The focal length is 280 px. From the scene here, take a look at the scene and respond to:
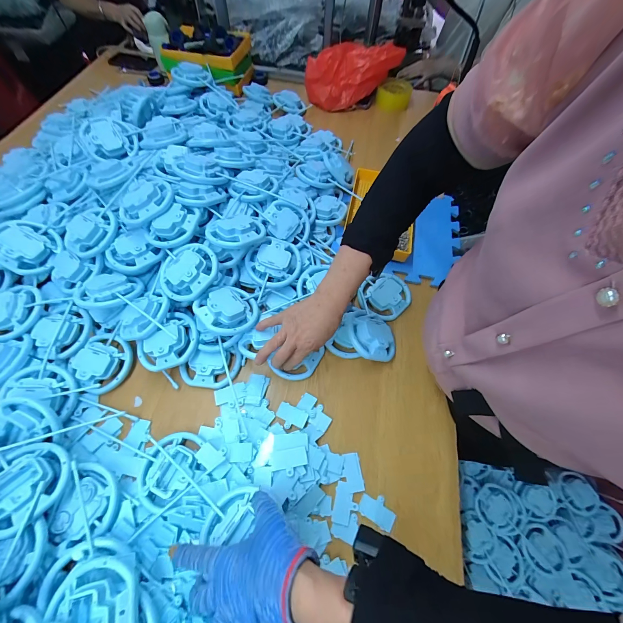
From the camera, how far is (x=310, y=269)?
55.6cm

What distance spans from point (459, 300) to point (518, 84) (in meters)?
0.203

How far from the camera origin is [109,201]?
1.917 feet

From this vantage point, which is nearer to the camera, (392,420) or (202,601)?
(202,601)

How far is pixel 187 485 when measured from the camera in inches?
15.36

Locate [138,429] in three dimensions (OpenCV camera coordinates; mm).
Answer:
(-280, 191, 451)

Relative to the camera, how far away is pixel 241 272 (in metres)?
0.549

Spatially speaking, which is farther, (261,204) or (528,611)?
(261,204)

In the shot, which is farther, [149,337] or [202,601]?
[149,337]

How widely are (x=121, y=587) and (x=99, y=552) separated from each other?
0.055m

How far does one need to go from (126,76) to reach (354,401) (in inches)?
55.71

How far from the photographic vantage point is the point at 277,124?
0.801 metres

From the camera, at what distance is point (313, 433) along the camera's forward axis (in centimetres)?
44.7

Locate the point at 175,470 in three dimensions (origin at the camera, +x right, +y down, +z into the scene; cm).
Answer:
(-19.4, 22.8, 39.9)

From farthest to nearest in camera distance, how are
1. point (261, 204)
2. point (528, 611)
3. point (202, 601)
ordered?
point (261, 204) → point (202, 601) → point (528, 611)

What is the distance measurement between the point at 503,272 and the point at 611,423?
0.400 ft

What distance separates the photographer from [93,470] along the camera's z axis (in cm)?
40.4

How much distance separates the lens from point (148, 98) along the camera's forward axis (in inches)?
28.43

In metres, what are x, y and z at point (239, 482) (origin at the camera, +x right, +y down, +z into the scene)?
(-0.103, 0.243, 0.397)

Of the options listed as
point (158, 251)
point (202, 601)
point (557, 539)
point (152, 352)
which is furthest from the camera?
point (557, 539)

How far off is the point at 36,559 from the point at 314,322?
0.448 metres

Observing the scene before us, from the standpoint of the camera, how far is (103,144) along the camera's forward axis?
1.961 feet

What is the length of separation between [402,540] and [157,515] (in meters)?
0.341
